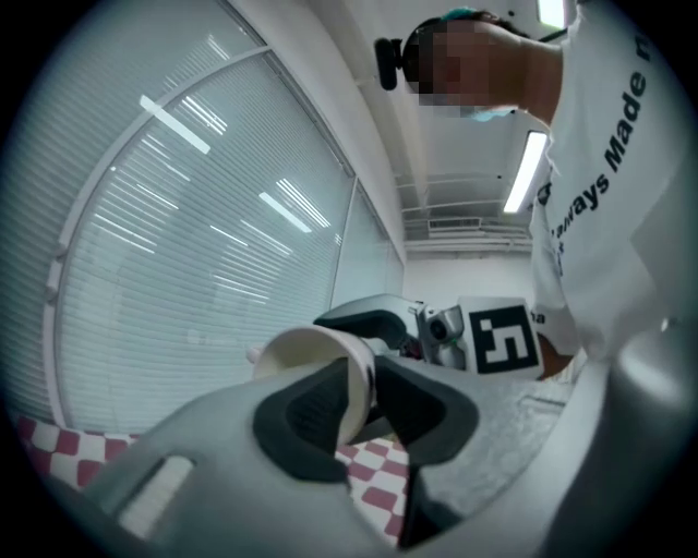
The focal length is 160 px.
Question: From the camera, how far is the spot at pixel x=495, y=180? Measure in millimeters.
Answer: Approximately 2188 millimeters.

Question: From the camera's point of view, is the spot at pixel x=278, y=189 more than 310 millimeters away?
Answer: yes

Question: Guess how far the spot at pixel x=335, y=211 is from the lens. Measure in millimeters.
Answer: It's about 1208 millimeters away.

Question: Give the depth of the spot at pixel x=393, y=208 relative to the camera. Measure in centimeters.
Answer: That's 278.0 centimeters.

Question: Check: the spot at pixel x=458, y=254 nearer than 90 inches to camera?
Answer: no

